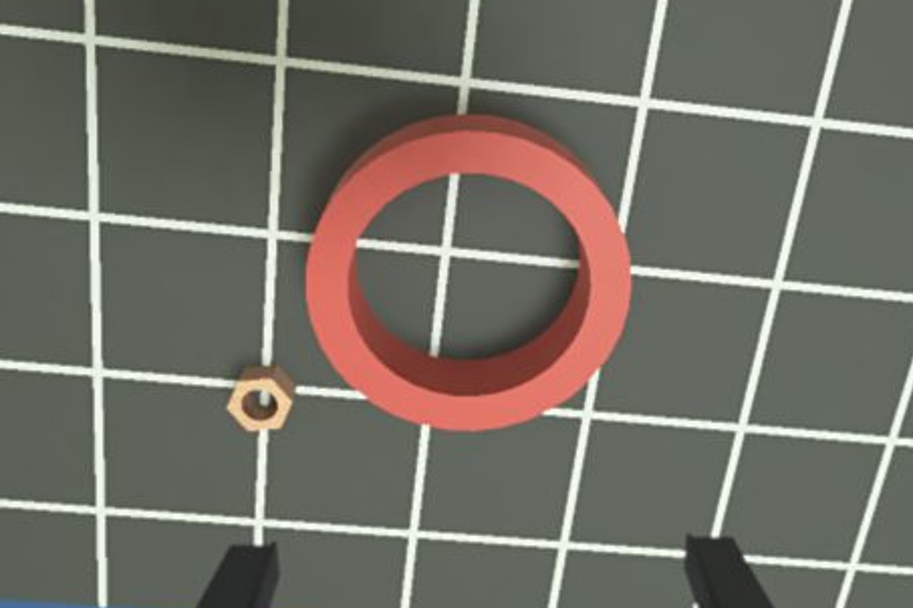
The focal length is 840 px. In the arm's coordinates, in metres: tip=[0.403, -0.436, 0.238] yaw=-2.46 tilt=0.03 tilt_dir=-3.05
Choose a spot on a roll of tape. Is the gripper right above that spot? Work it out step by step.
Roll of tape: pixel (486, 379)
Where the gripper would land: (467, 240)
Error right in the picture ≈ 0.005 m
Error up in the picture ≈ -0.046 m
Picture right, in the arm's axes = (cos(yaw), sin(yaw)) = (cos(-2.46), sin(-2.46)) = (-0.777, -0.630)
Picture up, in the arm's axes = (-sin(yaw), cos(yaw)) = (0.630, -0.777)
Move = error right × picture right + error up × picture up = 0.005 × (-0.777, -0.630) + (-0.046) × (0.630, -0.777) = (-0.033, 0.033) m
New position = tip + move = (0.403, -0.436) + (-0.033, 0.033) = (0.370, -0.403) m
Length of the move = √((-0.033)² + 0.033²) = 0.047 m
Lined up (within 0.02 m)? 0.047 ≥ 0.02, so no
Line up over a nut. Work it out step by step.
Nut: pixel (256, 411)
Where the gripper would land: (467, 240)
Error right in the picture ≈ -0.075 m
Error up in the picture ≈ -0.060 m
Picture right, in the arm's axes = (cos(yaw), sin(yaw)) = (cos(-2.46), sin(-2.46)) = (-0.777, -0.630)
Picture up, in the arm's axes = (-sin(yaw), cos(yaw)) = (0.630, -0.777)
Move = error right × picture right + error up × picture up = -0.075 × (-0.777, -0.630) + (-0.060) × (0.630, -0.777) = (0.020, 0.094) m
New position = tip + move = (0.403, -0.436) + (0.020, 0.094) = (0.423, -0.342) m
Length of the move = √(0.020² + 0.094²) = 0.096 m
Lined up before the move (within 0.02 m)? 0.096 ≥ 0.02, so no
